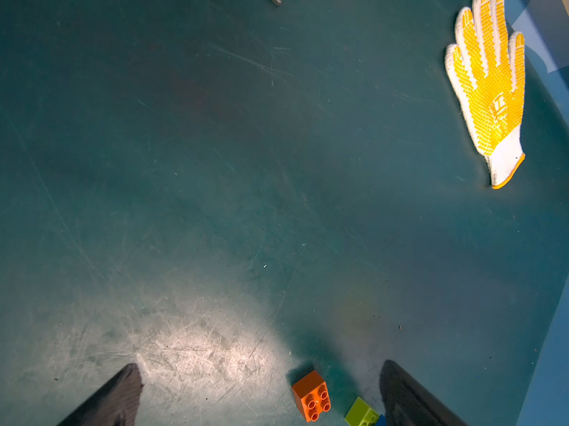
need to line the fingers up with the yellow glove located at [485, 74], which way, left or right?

right

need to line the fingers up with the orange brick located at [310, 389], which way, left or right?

right

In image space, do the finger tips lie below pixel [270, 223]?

yes

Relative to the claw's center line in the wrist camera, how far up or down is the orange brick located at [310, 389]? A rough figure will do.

down by 16 cm

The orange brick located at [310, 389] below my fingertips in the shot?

yes

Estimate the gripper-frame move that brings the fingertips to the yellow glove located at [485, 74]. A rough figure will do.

right by 27 cm, then up by 11 cm, then forward by 27 cm

